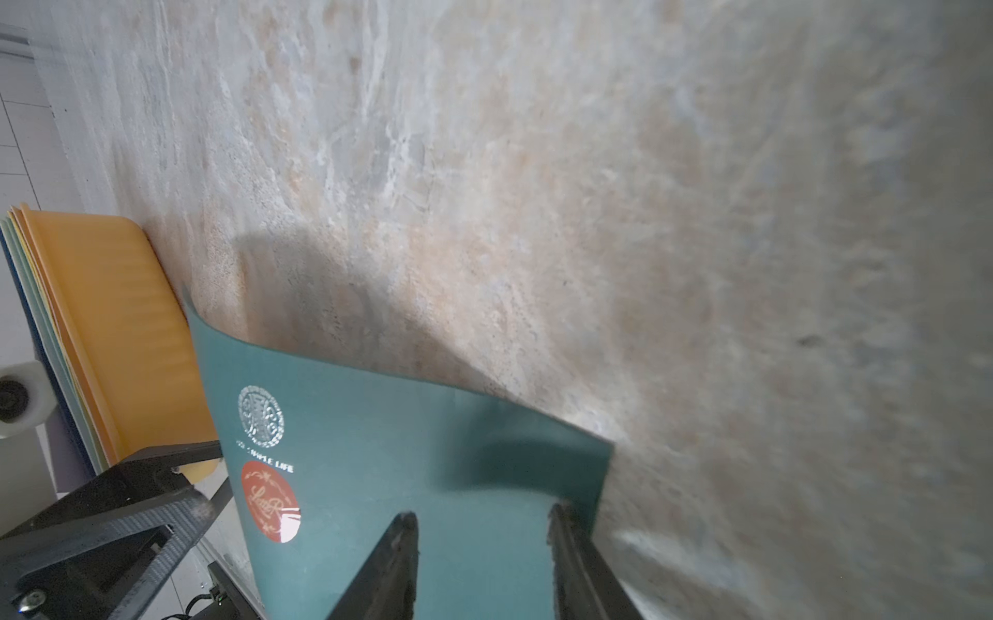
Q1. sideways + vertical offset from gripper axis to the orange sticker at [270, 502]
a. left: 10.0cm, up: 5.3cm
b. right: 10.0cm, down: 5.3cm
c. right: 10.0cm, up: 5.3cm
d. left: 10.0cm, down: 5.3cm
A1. d

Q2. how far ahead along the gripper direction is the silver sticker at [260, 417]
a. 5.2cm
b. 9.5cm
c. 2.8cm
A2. a

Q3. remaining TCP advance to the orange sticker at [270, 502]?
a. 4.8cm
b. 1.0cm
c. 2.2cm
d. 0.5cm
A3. a

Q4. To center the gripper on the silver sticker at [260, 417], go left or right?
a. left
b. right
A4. a

